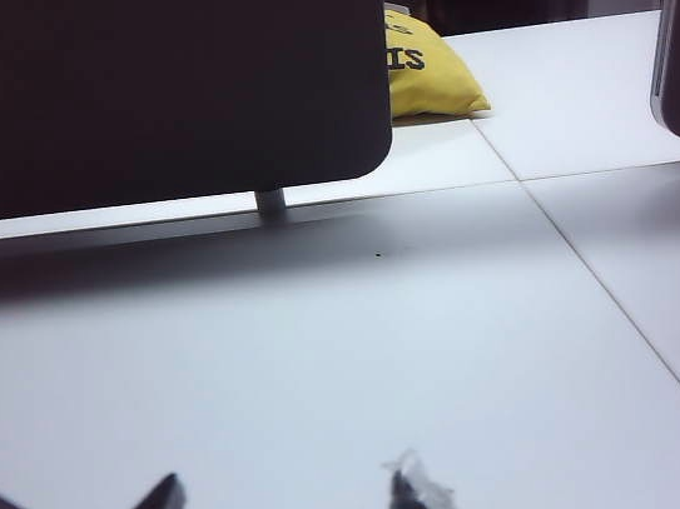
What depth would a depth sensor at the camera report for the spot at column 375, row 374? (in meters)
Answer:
From the viewpoint of this photo, the spot at column 375, row 374 is 0.278 m away.
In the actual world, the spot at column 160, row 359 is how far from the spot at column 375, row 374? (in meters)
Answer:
From the spot at column 160, row 359 to the spot at column 375, row 374 it is 0.120 m.
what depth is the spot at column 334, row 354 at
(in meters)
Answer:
The depth of the spot at column 334, row 354 is 0.296 m.
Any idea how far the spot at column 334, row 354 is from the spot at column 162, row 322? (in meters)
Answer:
Measured point to point, the spot at column 334, row 354 and the spot at column 162, row 322 are 0.117 m apart.
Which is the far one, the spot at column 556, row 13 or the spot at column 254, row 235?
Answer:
In terms of distance to the camera, between the spot at column 556, row 13 and the spot at column 254, row 235 the larger belongs to the spot at column 556, row 13.
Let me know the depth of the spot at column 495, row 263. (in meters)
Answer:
Relative to the camera, the spot at column 495, row 263 sits at a depth of 0.355 m.
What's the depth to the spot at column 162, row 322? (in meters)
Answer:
The distance from the camera to the spot at column 162, row 322 comes out to 0.345 m.
